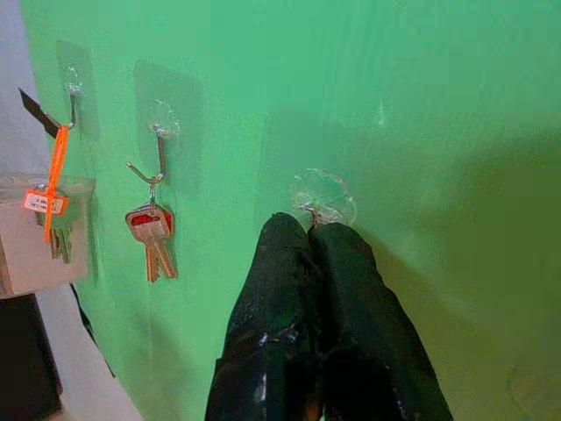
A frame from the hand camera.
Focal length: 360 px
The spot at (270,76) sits 10.7cm from the camera.
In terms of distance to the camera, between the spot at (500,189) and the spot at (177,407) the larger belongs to the spot at (177,407).
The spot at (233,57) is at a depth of 11.6cm.
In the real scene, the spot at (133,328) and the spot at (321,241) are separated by 23.7cm, point to point.
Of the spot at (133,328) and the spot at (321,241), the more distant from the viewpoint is the spot at (133,328).
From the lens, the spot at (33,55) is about 25.4cm away.
